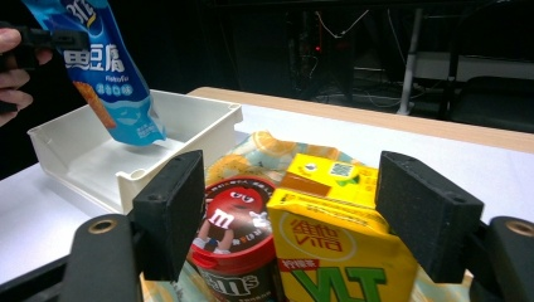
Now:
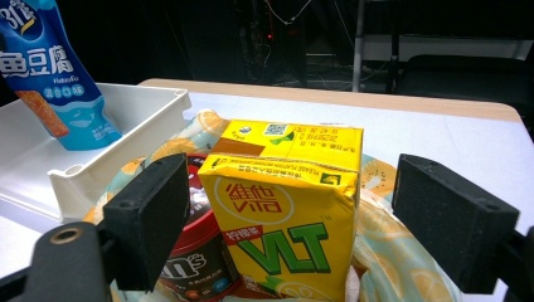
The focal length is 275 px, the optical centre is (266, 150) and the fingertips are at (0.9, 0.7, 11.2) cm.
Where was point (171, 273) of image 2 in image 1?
[225, 289]
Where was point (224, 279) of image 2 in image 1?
[271, 301]
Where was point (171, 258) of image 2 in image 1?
[227, 276]
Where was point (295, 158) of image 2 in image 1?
[362, 203]
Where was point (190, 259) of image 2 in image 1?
[245, 280]
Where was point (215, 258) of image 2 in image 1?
[266, 280]
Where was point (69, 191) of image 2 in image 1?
[132, 192]
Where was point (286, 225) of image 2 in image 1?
[344, 264]
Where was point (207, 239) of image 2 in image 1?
[262, 263]
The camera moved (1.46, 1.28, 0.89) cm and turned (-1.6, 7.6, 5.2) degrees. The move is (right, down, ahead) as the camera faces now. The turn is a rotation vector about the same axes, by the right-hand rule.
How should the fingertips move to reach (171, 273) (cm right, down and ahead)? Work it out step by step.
Same point in image 1: (225, 289)
Lens distortion: small
Corrected for the turn = (225, 289) rotated by (1.6, -7.6, -5.2) degrees = (200, 288)
Shift in x = 200 - 171 = 29 px
Pixels from centre = 200 - 266 = -66 px
Depth = (focal length · move right - pixels from centre · move ahead) / shift = (275 · 1.46 - (-66) · 0.89) / 29 = (401.5 - (-58.74)) / 29 = 460.24 / 29 = 15.9 cm
Right of the camera = (x - centre x) · depth / focal length = (171 - 266) · 15.9 / 275 = -5.5 cm
Down from the camera = (y - centre y) · depth / focal length = (273 - 150) · 15.9 / 275 = 7.1 cm
Offset = (right, down, depth) - fingertips = (-5.5, 7.1, 15.9) - (0.9, 0.7, 11.2) = (-6.4, 6.4, 4.7) cm
Between the fingers? no
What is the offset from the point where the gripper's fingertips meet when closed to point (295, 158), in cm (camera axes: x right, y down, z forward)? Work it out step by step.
Same point in image 1: (362, 203)
Lens distortion: small
Corrected for the turn = (362, 203) rotated by (1.6, -7.6, -5.2) degrees = (326, 186)
Shift in x = 326 - 295 = 31 px
Pixels from centre = 326 - 266 = 60 px
Depth = (focal length · move right - pixels from centre · move ahead) / shift = (275 · 1.46 - 60 · 0.89) / 31 = (401.5 - 53.4) / 31 = 348.1 / 31 = 11.2 cm
Right of the camera = (x - centre x) · depth / focal length = (295 - 266) · 11.2 / 275 = 1.2 cm
Down from the camera = (y - centre y) · depth / focal length = (158 - 150) · 11.2 / 275 = 0.3 cm
Offset = (right, down, depth) - fingertips = (1.2, 0.3, 11.2) - (0.9, 0.7, 11.2) = (0.3, -0.4, 0.0) cm
Between the fingers? yes
